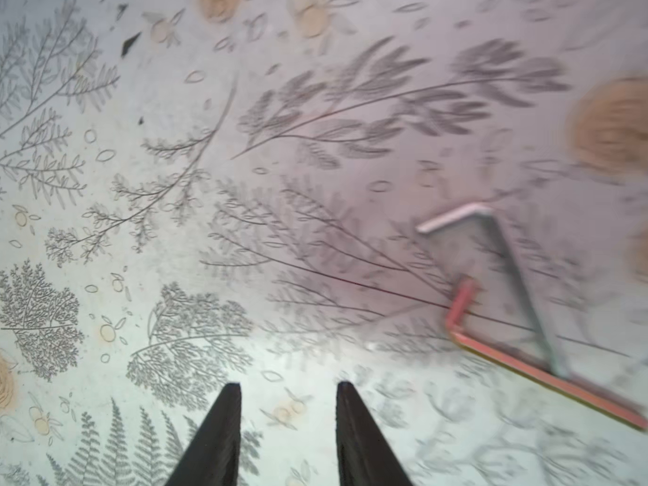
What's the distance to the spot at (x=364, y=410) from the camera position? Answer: 8.6cm
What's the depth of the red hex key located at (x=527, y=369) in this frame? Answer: 12.6cm
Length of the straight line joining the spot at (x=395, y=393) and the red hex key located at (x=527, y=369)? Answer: 4.7cm
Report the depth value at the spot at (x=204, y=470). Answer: 6.3cm
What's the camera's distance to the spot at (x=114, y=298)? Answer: 14.8cm
